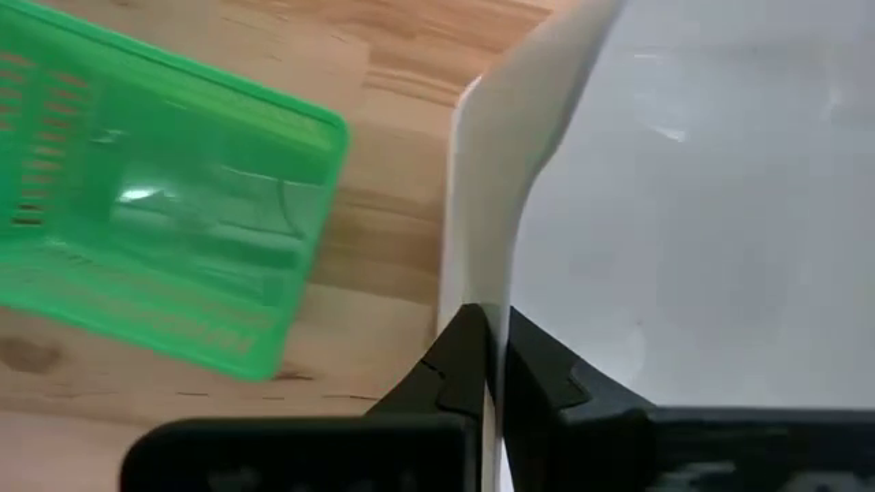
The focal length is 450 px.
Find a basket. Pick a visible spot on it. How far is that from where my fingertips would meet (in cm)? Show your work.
Where the fingertips would meet: at (488, 322), depth ≈ 10.9 cm
Basket: at (171, 164), depth ≈ 22.6 cm
Forward = object depth - fingertip depth = 22.6 - 10.9 = 11.7 cm
Right of the fingertips ≈ -15.1 cm
Down from the fingertips ≈ -6.1 cm
Straight-line distance = √(forward² + right² + down²) = √(11.7² + (-15.1)² + (-6.1)²) = 20.1 cm
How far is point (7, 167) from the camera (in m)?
0.195
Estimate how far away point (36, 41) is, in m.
0.182
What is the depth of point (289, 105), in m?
0.222
